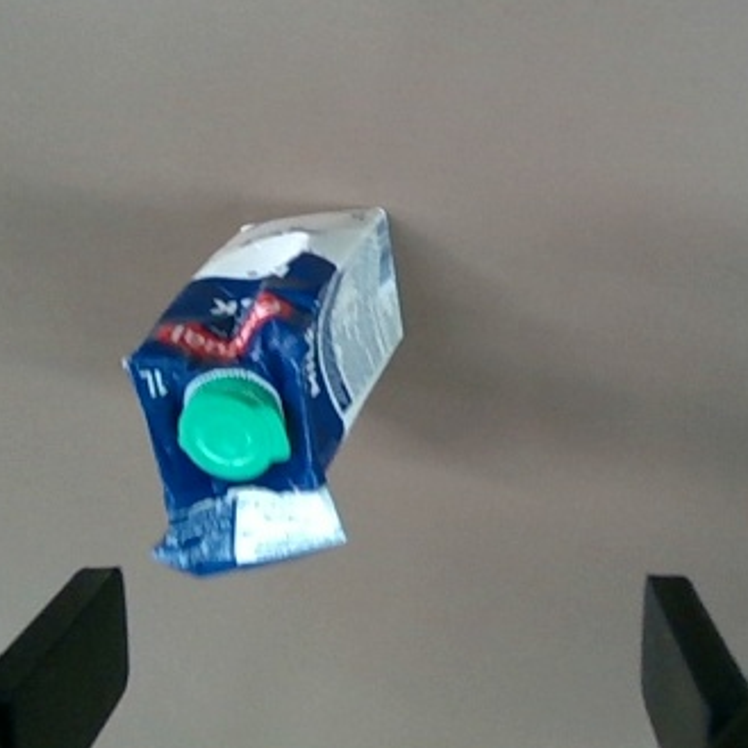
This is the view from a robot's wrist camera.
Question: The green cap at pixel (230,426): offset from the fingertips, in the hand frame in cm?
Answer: 5.5 cm left, then 0.3 cm up, then 10.3 cm forward

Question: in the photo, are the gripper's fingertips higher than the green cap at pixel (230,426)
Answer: no

